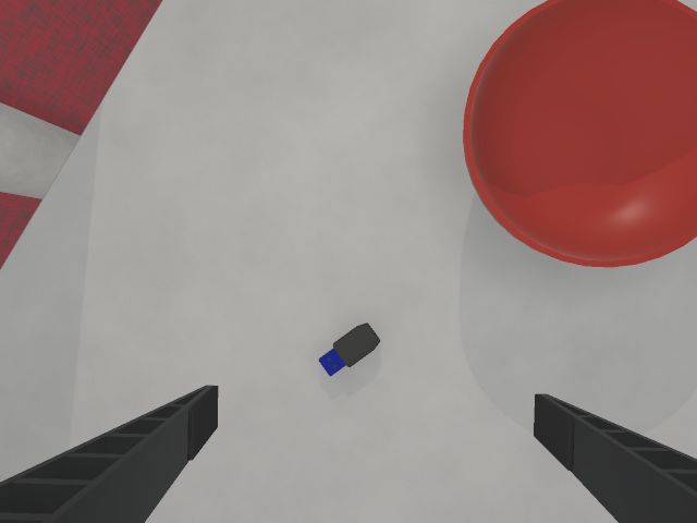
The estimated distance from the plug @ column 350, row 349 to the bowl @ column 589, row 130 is 183 millimetres.
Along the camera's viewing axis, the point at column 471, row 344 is 243 millimetres out.
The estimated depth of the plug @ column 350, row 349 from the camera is 239 millimetres.
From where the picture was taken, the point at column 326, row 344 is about 249 millimetres away.
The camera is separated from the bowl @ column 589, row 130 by 235 millimetres.
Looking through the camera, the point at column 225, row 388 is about 253 millimetres away.
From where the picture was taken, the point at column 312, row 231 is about 249 millimetres away.
